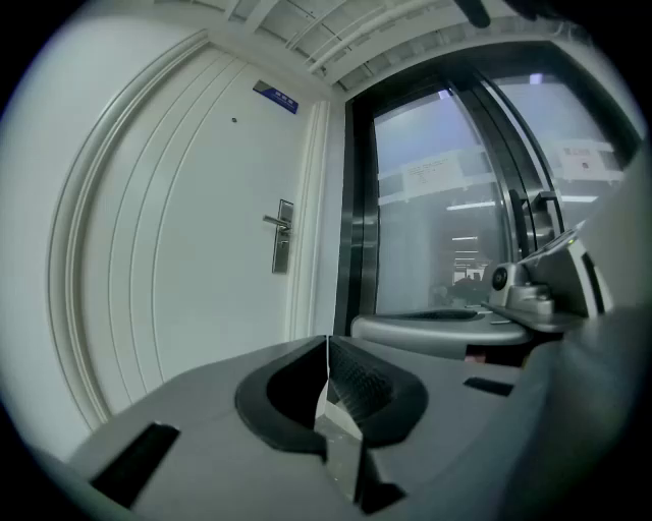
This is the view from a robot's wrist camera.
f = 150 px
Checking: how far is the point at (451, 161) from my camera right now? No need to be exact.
About 0.58m.
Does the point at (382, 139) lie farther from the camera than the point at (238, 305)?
Yes.
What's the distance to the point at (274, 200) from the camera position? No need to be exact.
About 0.61m.
